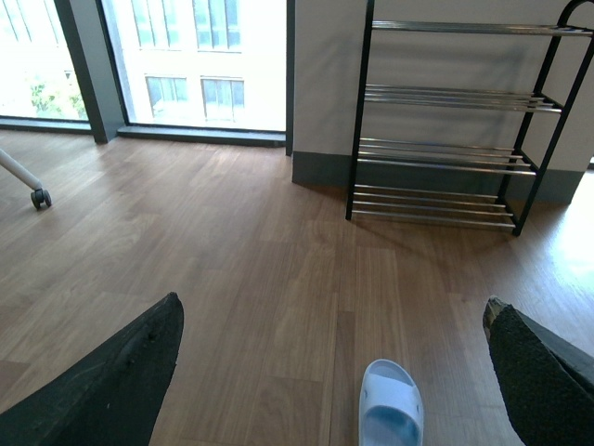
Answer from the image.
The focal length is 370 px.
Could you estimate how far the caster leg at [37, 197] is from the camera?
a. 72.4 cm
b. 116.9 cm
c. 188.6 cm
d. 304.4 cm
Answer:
b.
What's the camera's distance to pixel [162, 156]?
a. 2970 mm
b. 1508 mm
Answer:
b.
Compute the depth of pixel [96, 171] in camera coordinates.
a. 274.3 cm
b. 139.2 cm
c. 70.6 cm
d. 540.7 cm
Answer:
b.
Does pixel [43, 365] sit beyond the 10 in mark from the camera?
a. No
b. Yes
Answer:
b.
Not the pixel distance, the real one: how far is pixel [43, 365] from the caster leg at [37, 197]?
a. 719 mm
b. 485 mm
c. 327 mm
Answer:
a.
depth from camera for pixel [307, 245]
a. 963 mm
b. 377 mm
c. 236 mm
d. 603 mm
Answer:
a.
